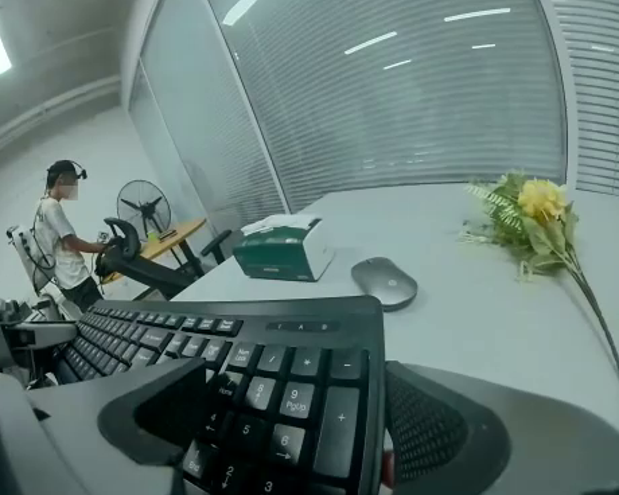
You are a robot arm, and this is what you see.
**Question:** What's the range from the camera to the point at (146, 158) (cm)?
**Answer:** 207.1 cm.

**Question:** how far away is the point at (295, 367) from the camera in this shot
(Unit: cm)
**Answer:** 9.6 cm.

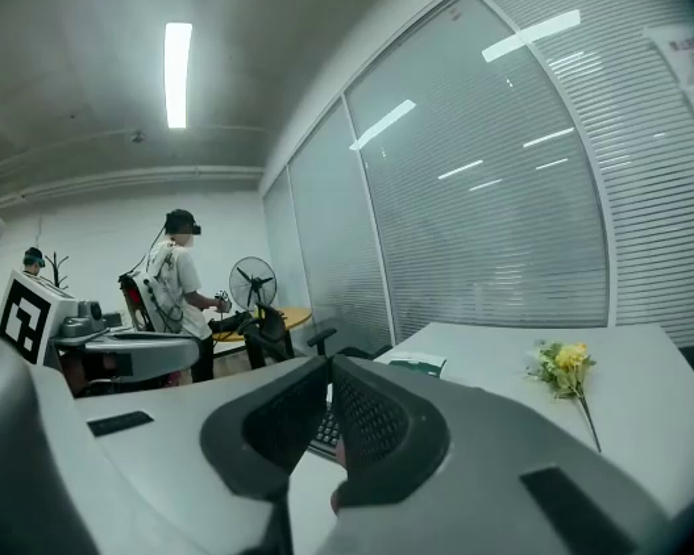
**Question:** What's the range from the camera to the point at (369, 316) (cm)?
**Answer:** 141.1 cm.

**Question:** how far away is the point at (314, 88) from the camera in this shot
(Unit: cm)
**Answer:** 133.4 cm.

